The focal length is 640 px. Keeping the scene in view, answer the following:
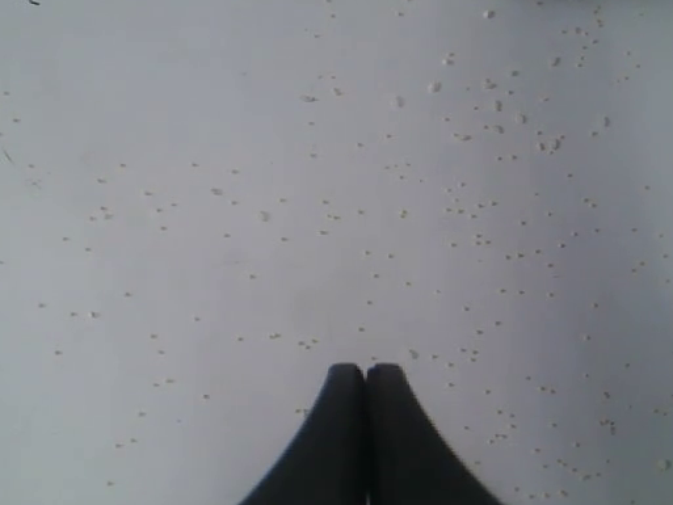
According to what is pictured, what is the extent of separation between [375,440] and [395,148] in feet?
0.730

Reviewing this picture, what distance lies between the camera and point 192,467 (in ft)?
0.916

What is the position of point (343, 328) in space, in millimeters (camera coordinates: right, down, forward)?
(3, 34, 290)

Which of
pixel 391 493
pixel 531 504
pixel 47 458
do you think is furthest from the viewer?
pixel 531 504

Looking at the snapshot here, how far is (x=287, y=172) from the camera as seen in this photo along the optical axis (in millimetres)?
292

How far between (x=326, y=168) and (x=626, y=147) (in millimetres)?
147

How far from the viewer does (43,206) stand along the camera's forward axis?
279 mm

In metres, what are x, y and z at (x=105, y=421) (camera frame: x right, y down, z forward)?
(-0.096, 0.071, 0.276)

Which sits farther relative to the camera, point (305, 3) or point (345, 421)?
point (305, 3)

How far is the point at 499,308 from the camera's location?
0.979ft

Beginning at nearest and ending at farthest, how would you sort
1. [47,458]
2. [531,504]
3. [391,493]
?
[391,493], [47,458], [531,504]

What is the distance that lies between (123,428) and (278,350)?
0.233ft

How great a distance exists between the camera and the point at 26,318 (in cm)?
27.6

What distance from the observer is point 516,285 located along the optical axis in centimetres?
30.0

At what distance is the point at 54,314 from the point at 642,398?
0.267 meters

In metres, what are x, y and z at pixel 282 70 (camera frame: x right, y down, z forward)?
(-0.024, -0.083, 0.294)

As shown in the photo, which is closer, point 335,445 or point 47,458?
point 335,445

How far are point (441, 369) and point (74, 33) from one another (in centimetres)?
22.0

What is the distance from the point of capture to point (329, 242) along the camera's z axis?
292 millimetres

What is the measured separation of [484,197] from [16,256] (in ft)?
0.679

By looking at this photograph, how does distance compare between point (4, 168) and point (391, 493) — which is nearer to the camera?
point (391, 493)

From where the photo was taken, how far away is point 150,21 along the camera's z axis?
0.948 feet

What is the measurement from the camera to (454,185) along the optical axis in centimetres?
30.0
